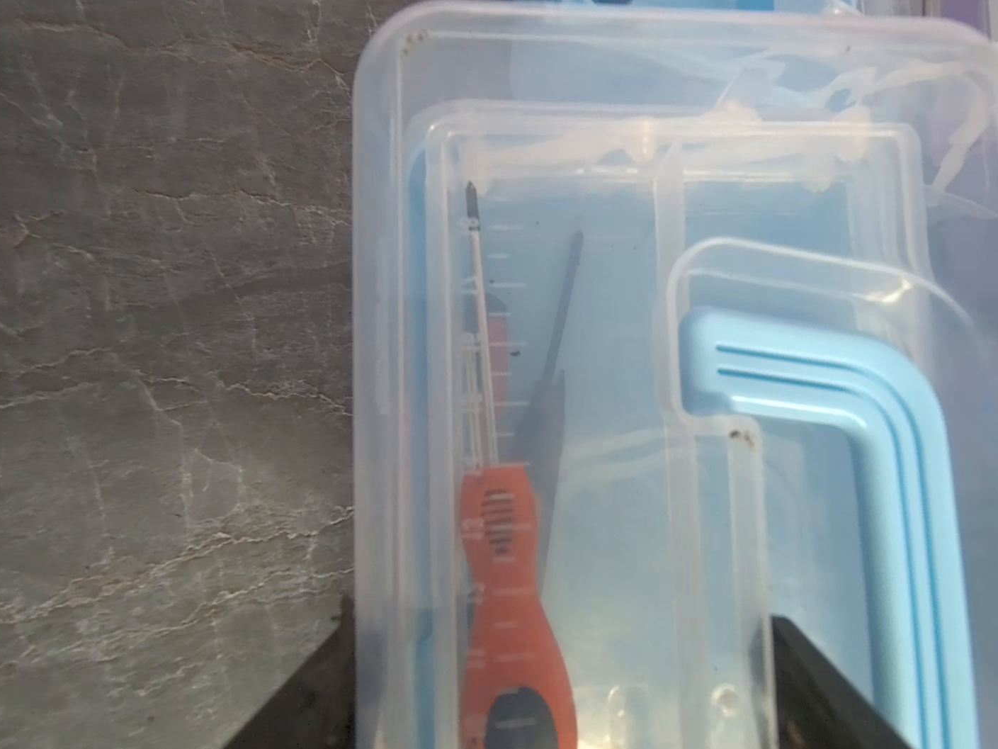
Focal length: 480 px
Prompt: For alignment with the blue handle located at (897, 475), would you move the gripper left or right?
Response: Right

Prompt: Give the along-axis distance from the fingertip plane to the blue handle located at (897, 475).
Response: 1.2 cm

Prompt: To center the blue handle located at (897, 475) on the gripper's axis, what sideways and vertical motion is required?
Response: Right by 6.8 cm and up by 3.1 cm

